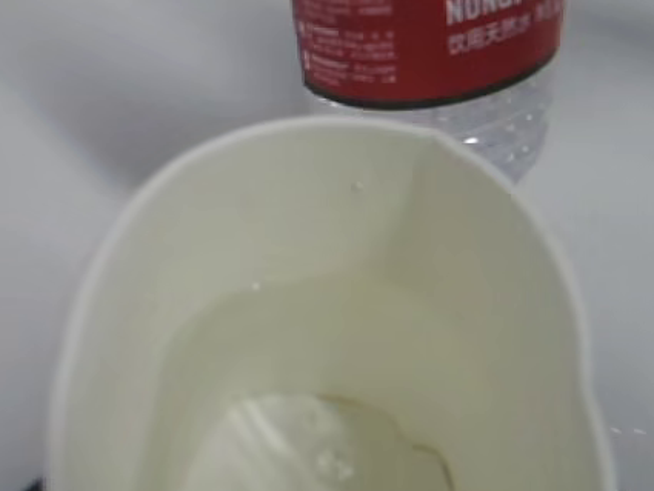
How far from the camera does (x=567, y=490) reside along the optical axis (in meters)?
0.09

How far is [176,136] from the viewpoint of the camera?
1.042 ft

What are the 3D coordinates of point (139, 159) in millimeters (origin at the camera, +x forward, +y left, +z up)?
(305, 76, 35)

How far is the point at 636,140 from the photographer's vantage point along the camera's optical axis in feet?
1.16

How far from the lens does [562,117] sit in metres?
0.36

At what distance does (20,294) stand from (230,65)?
0.16 m

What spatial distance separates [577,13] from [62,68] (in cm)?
28.2

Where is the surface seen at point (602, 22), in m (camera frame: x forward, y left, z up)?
(0.427, -0.153, 0.124)

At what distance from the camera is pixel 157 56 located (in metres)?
0.36

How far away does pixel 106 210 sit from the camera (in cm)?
28.4

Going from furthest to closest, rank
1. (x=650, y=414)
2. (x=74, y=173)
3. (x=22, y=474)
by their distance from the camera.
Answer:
(x=74, y=173)
(x=650, y=414)
(x=22, y=474)

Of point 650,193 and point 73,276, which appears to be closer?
point 73,276

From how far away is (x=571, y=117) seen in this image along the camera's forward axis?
0.36 m

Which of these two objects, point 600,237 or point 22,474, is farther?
point 600,237

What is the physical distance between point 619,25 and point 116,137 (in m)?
0.28

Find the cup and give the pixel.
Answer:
(331,424)

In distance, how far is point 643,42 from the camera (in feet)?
1.36

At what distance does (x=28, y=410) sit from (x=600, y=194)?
9.33 inches
